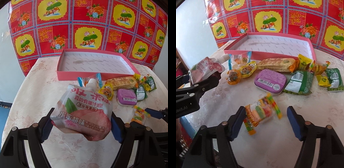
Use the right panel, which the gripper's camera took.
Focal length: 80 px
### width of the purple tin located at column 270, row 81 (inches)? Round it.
2

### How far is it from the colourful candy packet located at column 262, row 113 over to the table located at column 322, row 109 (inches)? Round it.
5

